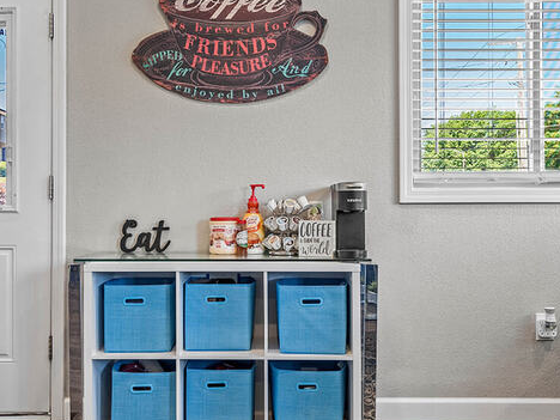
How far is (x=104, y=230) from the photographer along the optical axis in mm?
2413

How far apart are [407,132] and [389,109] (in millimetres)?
134

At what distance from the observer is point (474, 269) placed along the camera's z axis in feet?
8.20

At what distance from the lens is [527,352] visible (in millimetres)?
2513

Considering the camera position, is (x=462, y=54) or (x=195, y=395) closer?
(x=195, y=395)

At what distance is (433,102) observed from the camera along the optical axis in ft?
8.29

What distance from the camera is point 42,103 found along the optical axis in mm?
2384

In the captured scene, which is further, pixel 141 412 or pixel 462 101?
pixel 462 101

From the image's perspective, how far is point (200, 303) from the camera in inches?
82.8

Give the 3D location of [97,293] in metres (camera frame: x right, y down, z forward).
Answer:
(-0.75, 0.34, 2.14)

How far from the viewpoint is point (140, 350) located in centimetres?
210

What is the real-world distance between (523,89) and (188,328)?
1.88 m

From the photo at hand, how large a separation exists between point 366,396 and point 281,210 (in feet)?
2.76

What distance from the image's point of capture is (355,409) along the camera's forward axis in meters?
2.10

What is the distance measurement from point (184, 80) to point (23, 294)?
1.24 m

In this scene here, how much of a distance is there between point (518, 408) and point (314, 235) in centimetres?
128

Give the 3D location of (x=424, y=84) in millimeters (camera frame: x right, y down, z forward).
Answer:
(680, -595, 2522)

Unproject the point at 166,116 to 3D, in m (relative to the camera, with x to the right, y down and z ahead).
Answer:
(-0.53, -0.43, 2.42)

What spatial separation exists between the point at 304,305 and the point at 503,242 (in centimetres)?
104

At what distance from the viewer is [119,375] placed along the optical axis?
83.2 inches
